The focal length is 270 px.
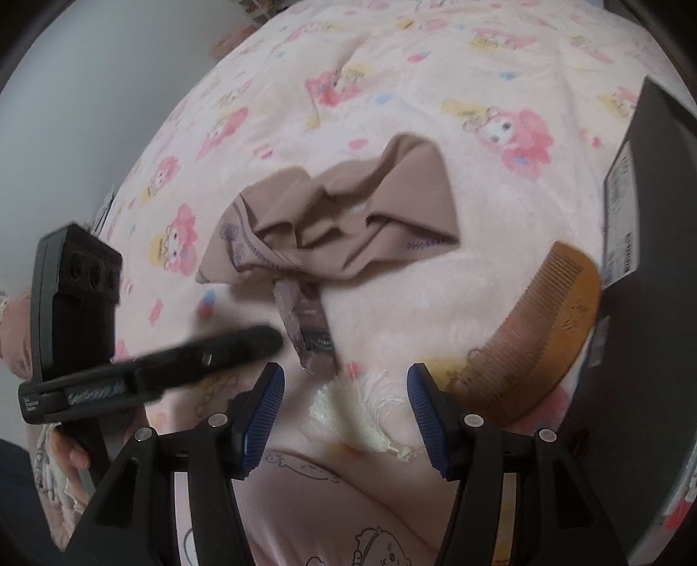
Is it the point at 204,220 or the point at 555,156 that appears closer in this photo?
the point at 555,156

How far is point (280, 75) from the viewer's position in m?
0.251

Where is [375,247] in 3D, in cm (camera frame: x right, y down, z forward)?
(1.8, -3.0, 15.6)

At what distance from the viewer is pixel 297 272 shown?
6.83 inches

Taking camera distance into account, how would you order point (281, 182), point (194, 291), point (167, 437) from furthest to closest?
point (194, 291), point (281, 182), point (167, 437)

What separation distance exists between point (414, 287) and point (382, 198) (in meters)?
0.057

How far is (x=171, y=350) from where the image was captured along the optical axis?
9.8 cm

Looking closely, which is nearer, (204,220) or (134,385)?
(134,385)

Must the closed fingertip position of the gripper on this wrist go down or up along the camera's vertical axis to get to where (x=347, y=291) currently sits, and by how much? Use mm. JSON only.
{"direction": "up", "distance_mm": 40}

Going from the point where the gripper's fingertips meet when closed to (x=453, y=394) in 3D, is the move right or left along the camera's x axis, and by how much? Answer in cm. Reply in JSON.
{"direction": "right", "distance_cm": 5.8}

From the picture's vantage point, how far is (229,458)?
6.3 cm

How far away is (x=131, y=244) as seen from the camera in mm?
325

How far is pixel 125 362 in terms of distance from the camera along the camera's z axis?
0.240 feet

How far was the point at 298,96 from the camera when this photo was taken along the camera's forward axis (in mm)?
249

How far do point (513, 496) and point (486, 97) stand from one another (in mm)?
300

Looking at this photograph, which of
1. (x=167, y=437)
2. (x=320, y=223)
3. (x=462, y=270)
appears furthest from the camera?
(x=320, y=223)

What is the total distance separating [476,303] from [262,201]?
0.166m

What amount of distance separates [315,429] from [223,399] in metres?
0.087

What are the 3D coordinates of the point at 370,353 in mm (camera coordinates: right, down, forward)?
(15, 33, 158)

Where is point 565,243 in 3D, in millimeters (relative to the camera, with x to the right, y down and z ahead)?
(136, -34, 122)

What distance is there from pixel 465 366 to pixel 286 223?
0.138 metres

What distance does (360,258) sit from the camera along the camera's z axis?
15.9cm

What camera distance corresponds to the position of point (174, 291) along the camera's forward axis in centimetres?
25.2

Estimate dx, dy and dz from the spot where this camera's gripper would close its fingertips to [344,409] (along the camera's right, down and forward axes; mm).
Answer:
(-1, 32, 25)

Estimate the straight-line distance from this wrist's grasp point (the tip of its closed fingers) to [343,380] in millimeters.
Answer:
34

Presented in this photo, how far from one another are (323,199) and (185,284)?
177 millimetres

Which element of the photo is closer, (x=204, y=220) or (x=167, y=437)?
(x=167, y=437)
